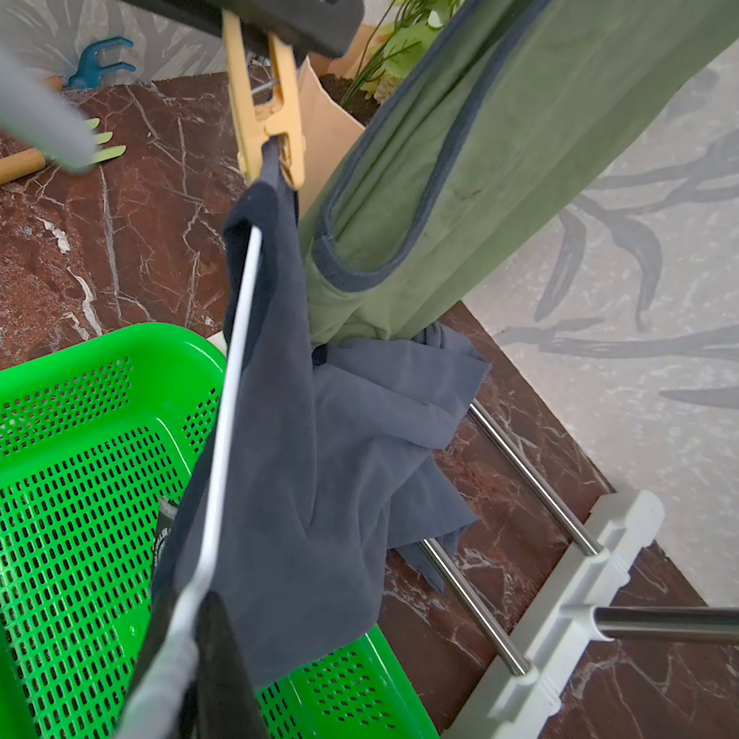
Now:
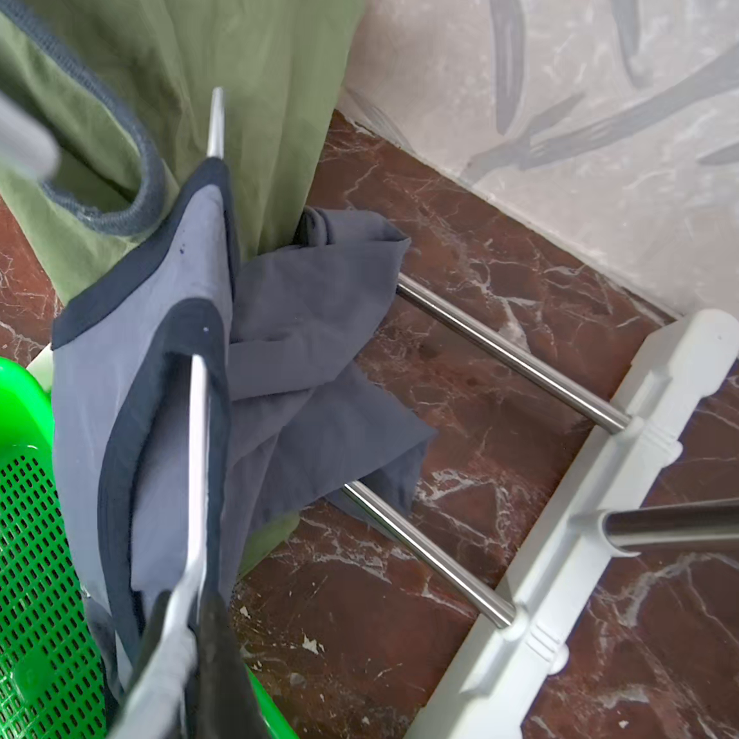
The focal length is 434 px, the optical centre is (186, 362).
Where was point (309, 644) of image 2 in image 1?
hidden
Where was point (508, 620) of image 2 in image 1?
[523, 670]
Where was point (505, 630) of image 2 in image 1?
[520, 677]
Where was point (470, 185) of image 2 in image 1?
[500, 346]
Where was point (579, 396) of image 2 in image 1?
[571, 521]
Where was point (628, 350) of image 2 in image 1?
[588, 502]
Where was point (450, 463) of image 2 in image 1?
[476, 546]
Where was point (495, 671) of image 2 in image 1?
[515, 705]
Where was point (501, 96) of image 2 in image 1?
[546, 296]
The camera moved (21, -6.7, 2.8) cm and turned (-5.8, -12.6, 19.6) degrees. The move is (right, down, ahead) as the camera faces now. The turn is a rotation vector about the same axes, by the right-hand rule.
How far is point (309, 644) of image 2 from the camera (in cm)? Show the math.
In image 1: hidden, so can't triangulate
Depth by eye ≈ 31.3 cm
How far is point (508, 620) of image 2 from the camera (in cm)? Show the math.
In image 1: (523, 670)
Lens distortion: small, but non-square pixels can throw off triangulation
Depth by eye ≈ 27.3 cm
